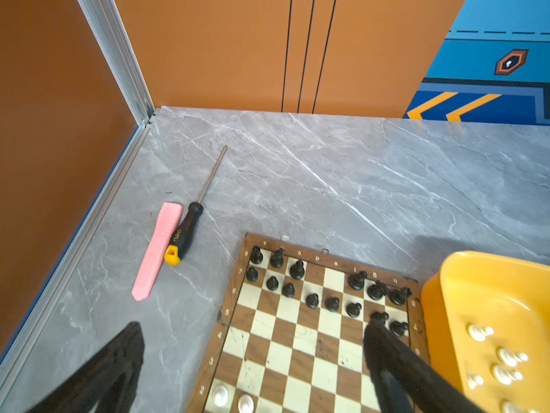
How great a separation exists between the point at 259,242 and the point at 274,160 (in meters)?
0.177

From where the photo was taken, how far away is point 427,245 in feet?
1.216

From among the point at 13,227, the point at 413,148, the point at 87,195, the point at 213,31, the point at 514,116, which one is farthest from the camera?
the point at 514,116

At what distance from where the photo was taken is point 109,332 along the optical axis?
27.7 cm

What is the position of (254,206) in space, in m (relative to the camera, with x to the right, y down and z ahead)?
(-0.037, -0.001, 0.392)

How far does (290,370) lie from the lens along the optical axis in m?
0.259

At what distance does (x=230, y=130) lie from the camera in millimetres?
495

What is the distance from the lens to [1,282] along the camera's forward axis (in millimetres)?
261

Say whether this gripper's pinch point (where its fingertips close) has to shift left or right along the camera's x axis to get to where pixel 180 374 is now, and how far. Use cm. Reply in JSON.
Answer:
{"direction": "left", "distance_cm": 10.0}

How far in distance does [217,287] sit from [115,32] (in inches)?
19.28

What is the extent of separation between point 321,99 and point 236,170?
261 millimetres

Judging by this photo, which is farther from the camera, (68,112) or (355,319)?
(68,112)

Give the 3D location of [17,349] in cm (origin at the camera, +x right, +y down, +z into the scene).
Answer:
(-31.8, 16.6, 26.0)

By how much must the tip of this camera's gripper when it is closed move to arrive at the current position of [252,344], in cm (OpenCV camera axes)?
(-1.8, 10.0, 17.5)

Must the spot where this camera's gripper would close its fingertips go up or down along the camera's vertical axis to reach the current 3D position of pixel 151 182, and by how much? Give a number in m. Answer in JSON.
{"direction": "up", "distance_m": 0.091}

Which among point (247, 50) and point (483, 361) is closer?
point (483, 361)

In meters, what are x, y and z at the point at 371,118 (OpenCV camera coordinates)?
(0.213, -0.186, 0.537)

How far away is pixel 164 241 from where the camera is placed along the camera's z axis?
333mm

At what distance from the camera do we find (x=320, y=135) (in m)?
0.497

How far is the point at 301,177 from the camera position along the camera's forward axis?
1.420 feet

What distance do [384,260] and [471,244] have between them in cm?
13.9

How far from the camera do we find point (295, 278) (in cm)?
31.0

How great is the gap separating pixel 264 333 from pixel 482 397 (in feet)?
0.793

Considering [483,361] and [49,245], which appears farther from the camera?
[49,245]

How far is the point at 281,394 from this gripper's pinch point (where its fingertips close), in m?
0.204

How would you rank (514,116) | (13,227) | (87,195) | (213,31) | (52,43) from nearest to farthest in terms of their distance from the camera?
(13,227), (52,43), (87,195), (213,31), (514,116)

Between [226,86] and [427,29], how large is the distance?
15.37 inches
